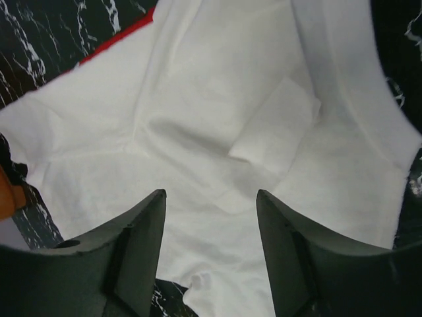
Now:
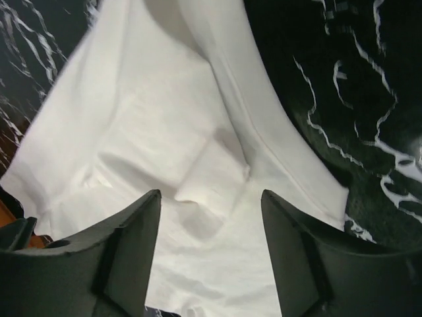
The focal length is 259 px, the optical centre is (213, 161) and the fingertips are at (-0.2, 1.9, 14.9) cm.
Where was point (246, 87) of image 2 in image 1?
out of view
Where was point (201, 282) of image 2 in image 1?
[217, 246]
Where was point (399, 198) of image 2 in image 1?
out of view
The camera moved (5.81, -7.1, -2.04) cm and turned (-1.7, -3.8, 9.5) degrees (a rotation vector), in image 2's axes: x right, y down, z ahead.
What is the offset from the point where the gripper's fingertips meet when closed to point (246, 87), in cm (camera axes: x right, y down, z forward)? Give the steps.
Match in image 1: out of view, so can't triangulate
Estimated depth ≈ 17.9 cm
Right of the camera = (x - centre x) * depth / focal length = (246 - 213) * 17.9 / 259 = 2.3 cm
Down from the camera = (y - centre y) * depth / focal length = (87 - 161) * 17.9 / 259 = -5.1 cm
From the fingertips = (right, down, depth) - fingertips = (2.3, -5.1, 17.9) - (-0.2, 1.9, 14.9) = (2.5, -7.0, 3.0) cm
Would the fingertips close on that exact spot? no
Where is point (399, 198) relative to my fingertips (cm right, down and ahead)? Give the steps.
Match in image 1: out of view, so can't triangulate
Estimated depth ≈ 16.3 cm
Right of the camera ≈ 11.9 cm
Down from the camera ≈ 2.4 cm
From the fingertips = (right, down, depth) - fingertips = (11.9, 2.4, 16.3) - (-0.2, 1.9, 14.9) = (12.1, 0.5, 1.4) cm
Would the fingertips close on that exact spot? no
